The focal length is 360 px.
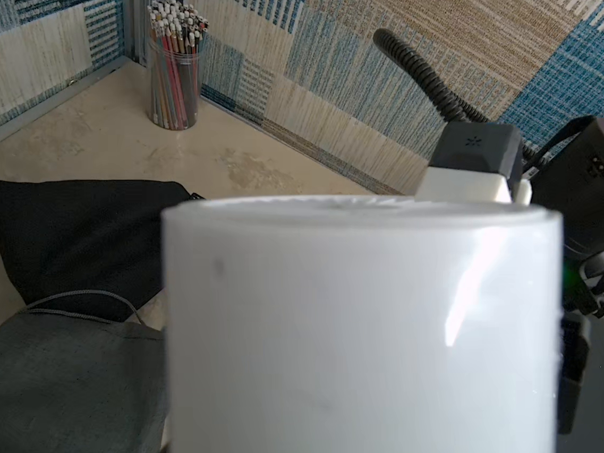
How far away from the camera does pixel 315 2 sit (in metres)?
0.598

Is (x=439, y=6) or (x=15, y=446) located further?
(x=439, y=6)

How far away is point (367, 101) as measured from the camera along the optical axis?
672mm

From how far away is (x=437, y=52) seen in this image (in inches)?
22.23

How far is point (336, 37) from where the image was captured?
2.039ft

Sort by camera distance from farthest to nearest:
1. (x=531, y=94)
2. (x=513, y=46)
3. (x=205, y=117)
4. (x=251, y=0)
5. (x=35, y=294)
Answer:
1. (x=205, y=117)
2. (x=251, y=0)
3. (x=531, y=94)
4. (x=513, y=46)
5. (x=35, y=294)

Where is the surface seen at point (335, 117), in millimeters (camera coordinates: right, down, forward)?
(72, -212, 724)

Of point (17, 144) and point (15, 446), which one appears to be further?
point (17, 144)

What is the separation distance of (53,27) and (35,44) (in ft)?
0.124

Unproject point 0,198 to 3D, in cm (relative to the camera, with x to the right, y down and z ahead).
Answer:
(-30.0, -2.8, 42.1)

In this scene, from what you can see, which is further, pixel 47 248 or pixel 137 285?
pixel 137 285

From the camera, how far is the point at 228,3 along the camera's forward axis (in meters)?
0.663

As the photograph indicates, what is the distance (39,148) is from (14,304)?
22.8 centimetres

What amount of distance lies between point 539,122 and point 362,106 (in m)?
0.333

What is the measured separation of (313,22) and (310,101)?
0.144m

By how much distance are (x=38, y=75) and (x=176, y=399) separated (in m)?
0.733

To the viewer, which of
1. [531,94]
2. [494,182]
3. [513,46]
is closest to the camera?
[494,182]

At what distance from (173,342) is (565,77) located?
689mm

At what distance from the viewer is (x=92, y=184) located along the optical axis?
474mm

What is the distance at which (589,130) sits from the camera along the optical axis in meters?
0.172

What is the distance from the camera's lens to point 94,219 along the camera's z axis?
1.478 ft

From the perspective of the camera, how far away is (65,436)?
1.170 ft

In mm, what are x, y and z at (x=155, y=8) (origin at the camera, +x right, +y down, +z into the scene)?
(-207, -299, 550)
